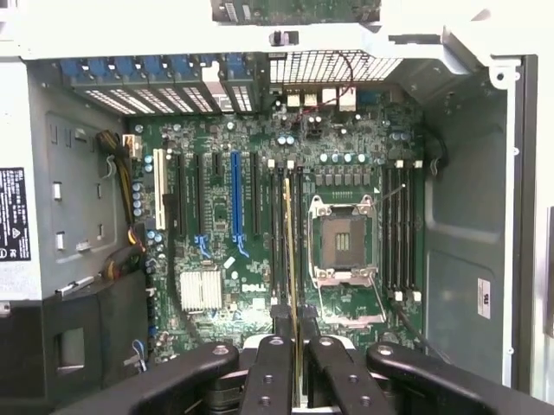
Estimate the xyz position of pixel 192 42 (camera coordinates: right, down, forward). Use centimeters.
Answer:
(-5.4, -11.0, 22.1)

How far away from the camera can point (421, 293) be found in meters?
0.382

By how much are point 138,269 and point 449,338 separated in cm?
32.3

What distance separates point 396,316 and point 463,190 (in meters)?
0.161

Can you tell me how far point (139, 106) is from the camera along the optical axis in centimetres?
33.3

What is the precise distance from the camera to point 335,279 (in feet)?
1.235

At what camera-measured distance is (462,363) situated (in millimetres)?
311

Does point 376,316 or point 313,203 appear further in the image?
point 313,203

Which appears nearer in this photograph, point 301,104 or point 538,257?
point 538,257

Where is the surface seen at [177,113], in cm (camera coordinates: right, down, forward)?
(-10.5, -10.5, 36.4)

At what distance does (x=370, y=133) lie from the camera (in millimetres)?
375

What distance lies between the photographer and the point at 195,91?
0.290 metres

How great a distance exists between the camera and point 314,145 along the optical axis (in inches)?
14.77

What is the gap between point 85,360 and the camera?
10.14 inches

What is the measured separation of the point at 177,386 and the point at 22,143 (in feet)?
0.740

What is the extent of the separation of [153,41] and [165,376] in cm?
21.0

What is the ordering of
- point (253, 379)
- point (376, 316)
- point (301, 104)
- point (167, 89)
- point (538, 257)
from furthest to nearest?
point (301, 104) > point (376, 316) > point (167, 89) > point (538, 257) > point (253, 379)

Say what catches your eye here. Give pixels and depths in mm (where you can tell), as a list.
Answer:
- empty processor socket (340, 242): 379 mm
- ram (293, 258)
